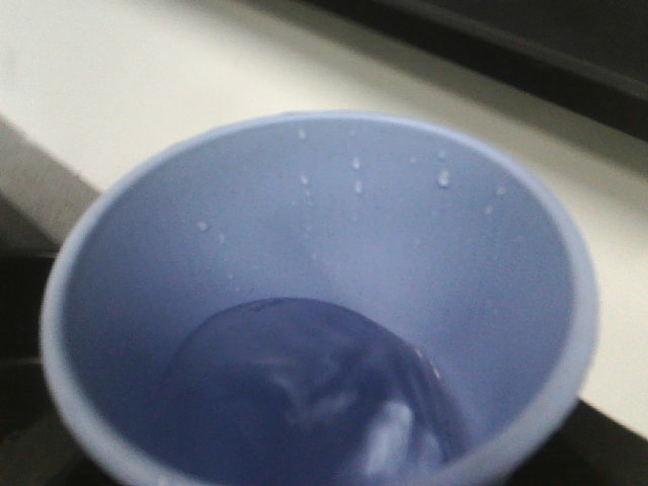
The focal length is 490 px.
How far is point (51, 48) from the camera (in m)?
0.586
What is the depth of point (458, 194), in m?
0.106
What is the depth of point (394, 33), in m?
0.309
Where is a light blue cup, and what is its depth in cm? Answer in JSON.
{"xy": [397, 220], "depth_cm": 12.1}
